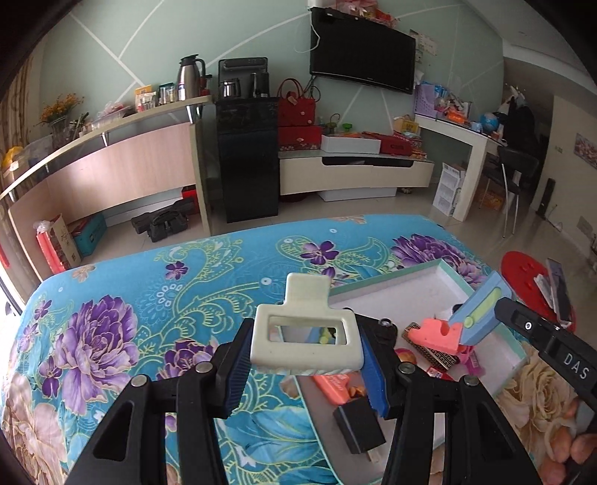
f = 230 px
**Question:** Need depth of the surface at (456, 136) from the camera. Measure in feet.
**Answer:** 4.2ft

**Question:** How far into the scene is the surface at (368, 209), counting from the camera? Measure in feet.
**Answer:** 5.0ft

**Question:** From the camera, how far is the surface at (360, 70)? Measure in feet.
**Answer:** 3.7ft

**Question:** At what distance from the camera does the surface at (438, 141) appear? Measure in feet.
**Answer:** 5.8ft

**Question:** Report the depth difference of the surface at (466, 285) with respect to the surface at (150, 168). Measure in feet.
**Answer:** -2.5ft

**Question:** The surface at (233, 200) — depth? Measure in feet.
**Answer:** 4.0ft

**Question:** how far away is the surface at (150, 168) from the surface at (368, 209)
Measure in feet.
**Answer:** 4.7ft

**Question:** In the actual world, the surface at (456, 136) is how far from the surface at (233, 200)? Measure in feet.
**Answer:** 5.6ft

